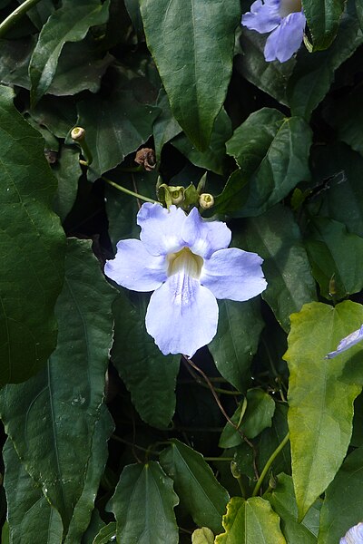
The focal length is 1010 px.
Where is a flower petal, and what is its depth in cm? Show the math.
Pixel: (181, 315)
Edge pixels: (179, 353), (184, 274)
Apparent size = √((184 − 179)² + (353 − 274)²) = 79 px
Real size ≈ 3.3 cm
Distance = focal length × real size ÷ apparent size = 1010 × 3.3 ÷ 79 = 42.2 cm
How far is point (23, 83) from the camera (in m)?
0.48
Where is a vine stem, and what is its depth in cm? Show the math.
Pixel: (269, 464)
Edge pixels: (252, 496), (289, 432)
Apparent size = √((289 − 252)² + (496 − 432)²) = 74 px
Real size ≈ 3.4 cm
Distance = focal length × real size ÷ apparent size = 1010 × 3.4 ÷ 74 = 46.4 cm
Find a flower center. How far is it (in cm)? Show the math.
Pixel: (184, 263)
Edge pixels: (166, 259), (201, 266)
Apparent size = √((201 − 166)² + (266 − 259)²) = 36 px
Real size ≈ 1.6 cm
Distance = focal length × real size ÷ apparent size = 1010 × 1.6 ÷ 36 = 44.9 cm
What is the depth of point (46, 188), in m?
0.40
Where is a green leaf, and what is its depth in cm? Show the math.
Pixel: (142, 363)
Edge pixels: (121, 294), (162, 428)
Apparent size = √((162 − 121)² + (428 − 294)²) = 140 px
Real size ≈ 6.6 cm
Distance = focal length × real size ÷ apparent size = 1010 × 6.6 ÷ 140 = 47.6 cm
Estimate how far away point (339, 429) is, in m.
0.43
